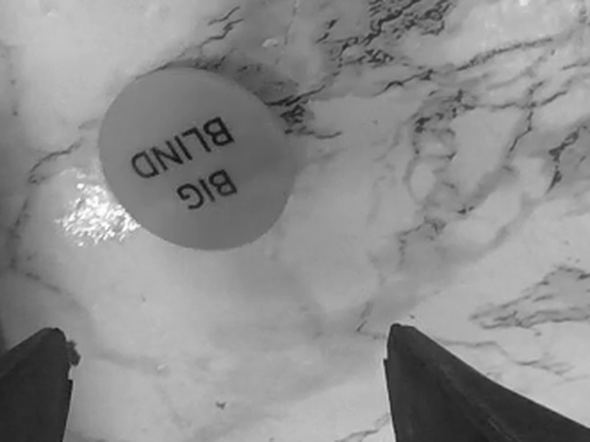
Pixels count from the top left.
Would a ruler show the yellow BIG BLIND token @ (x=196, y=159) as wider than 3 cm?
yes

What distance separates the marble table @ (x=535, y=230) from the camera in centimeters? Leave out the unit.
17.7

